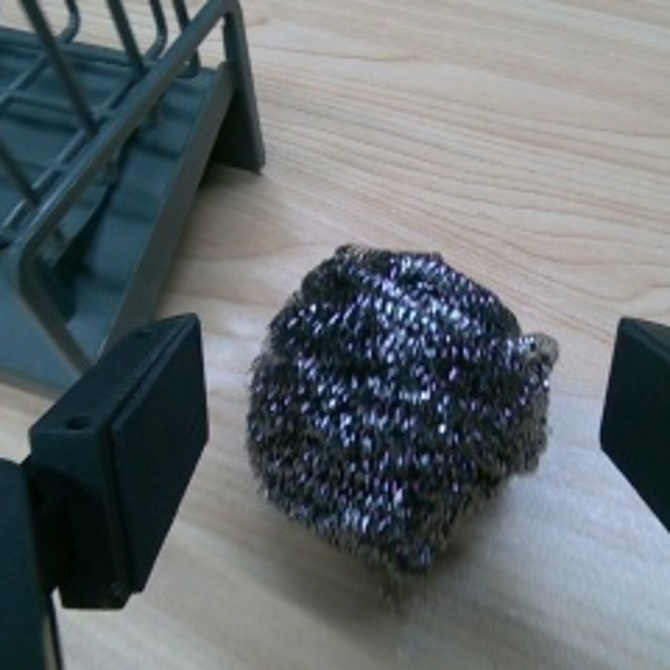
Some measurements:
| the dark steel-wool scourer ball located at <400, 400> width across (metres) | 0.055 |
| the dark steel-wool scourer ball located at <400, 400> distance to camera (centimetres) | 10.7 |
